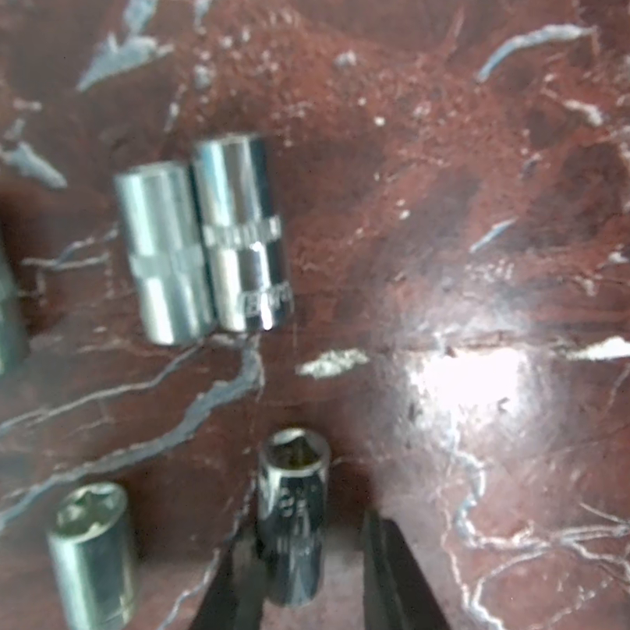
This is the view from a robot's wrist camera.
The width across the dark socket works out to 1.2 cm.
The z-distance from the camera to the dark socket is 8.7 cm.
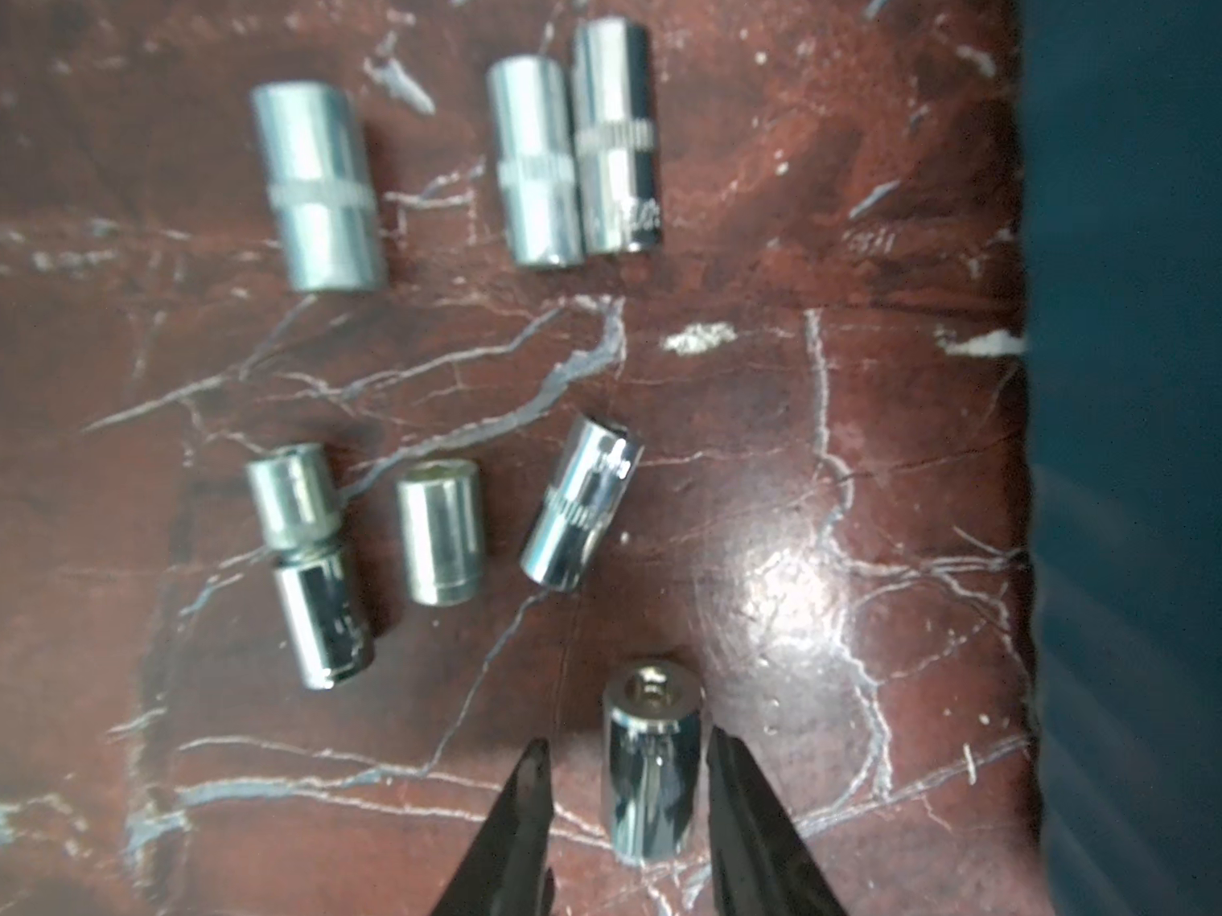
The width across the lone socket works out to 1.6 cm.
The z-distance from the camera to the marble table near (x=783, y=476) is 9.5 cm.
